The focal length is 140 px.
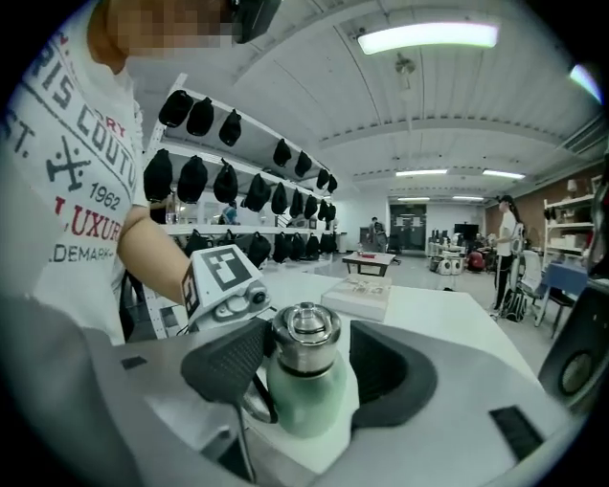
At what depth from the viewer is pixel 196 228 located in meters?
0.67

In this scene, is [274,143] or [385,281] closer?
[385,281]

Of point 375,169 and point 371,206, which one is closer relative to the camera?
point 375,169

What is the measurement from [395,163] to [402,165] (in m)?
0.23

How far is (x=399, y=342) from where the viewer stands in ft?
0.20

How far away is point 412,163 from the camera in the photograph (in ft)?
9.45

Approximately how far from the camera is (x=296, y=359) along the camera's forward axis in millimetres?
87

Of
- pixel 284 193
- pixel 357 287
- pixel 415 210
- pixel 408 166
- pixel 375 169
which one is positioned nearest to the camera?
pixel 357 287

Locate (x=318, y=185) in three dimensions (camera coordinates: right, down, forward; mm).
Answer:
(169, -714, 1697)

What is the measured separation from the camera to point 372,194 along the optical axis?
428.9 cm

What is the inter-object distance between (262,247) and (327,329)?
0.89 metres

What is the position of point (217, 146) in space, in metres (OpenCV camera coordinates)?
(-0.839, -0.946, 1.143)

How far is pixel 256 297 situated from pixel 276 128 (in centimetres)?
290.3

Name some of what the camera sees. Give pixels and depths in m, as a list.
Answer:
- steel lid [306,336]: 0.089 m

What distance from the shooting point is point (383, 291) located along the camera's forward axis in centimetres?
37.5

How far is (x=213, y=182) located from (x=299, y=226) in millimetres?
1122

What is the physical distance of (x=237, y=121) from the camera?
2.406 feet

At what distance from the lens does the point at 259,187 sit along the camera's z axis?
0.91 m
